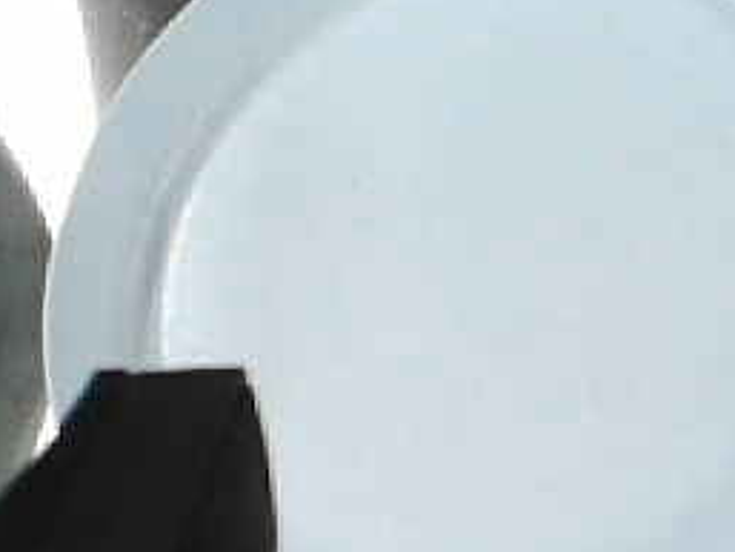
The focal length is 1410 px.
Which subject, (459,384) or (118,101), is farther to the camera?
(118,101)

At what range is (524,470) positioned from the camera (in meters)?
0.279

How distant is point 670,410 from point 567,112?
2.78 inches

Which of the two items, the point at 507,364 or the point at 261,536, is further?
the point at 507,364

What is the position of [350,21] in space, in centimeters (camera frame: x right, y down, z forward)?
(-0.5, -5.9, 33.2)

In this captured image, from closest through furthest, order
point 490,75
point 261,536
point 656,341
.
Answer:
point 261,536, point 656,341, point 490,75

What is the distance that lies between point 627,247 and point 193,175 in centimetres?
10.0

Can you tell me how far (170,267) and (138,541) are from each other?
231 mm

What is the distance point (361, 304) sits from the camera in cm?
30.4

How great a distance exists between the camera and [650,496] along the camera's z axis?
26.9 centimetres

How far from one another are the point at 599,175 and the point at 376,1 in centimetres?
7.2

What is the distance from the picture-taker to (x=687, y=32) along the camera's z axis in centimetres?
30.4

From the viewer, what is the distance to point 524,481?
279 millimetres

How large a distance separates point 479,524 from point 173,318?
82 mm

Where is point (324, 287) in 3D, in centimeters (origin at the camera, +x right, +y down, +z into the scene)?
(-0.9, 0.2, 30.8)

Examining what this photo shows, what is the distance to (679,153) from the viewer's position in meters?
0.294

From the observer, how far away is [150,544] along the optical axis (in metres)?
0.092

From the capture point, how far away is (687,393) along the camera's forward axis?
275 mm

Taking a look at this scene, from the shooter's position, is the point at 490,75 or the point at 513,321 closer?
the point at 513,321

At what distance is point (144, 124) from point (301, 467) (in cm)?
8.7

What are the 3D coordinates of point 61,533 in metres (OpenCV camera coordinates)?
(-0.018, 0.015, 0.094)

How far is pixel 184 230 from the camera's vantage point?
1.062 ft

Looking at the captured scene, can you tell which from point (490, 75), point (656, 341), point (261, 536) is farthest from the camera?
point (490, 75)
